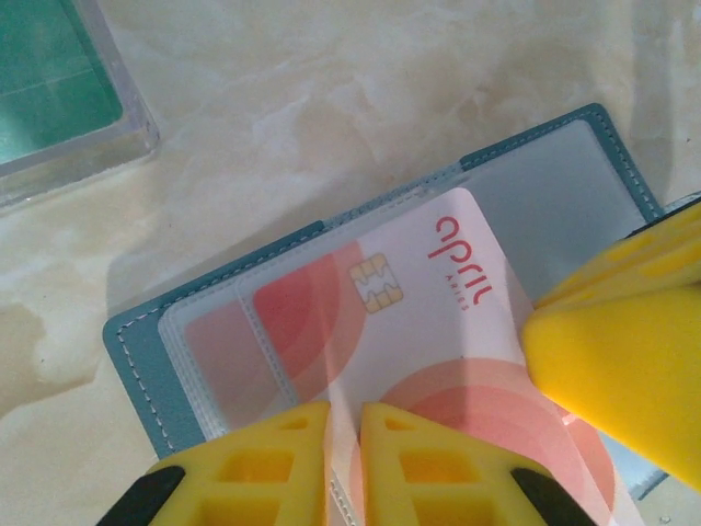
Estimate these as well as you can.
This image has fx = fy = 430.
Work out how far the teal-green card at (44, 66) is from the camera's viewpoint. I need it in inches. About 3.4 inches.
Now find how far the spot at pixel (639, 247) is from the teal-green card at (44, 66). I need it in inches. About 5.1 inches.
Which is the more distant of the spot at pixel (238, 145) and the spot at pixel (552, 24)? The spot at pixel (552, 24).
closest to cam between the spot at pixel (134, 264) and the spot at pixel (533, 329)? The spot at pixel (533, 329).
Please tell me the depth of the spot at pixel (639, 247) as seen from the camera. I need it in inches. About 3.6 inches.
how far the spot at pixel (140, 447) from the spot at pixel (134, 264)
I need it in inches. About 1.7 inches.
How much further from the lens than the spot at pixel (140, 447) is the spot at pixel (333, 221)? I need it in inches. About 0.9 inches.
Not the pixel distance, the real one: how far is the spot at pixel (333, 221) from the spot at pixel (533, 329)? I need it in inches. About 2.4 inches.
